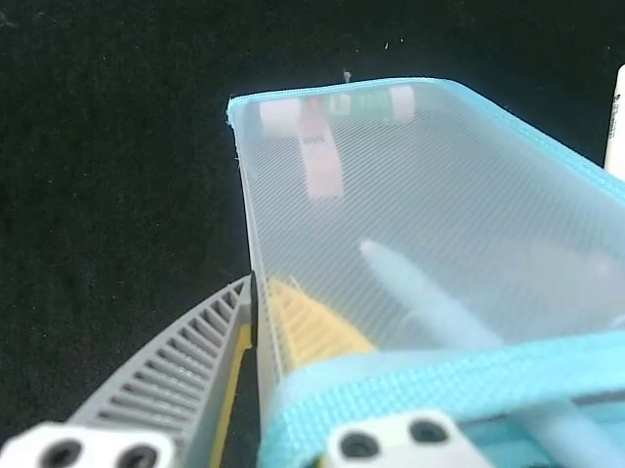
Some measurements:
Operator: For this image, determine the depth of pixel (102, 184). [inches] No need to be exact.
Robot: Estimated at 9 in.
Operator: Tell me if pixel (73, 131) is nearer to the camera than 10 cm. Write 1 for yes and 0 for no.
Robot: 0
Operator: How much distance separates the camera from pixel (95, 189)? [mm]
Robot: About 227 mm.
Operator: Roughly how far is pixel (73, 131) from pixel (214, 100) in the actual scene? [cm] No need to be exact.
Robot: About 7 cm, straight-line.
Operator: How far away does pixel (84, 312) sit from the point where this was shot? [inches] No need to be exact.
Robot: I'd say 9 in.
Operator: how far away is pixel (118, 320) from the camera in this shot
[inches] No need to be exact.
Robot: Estimated at 9 in.
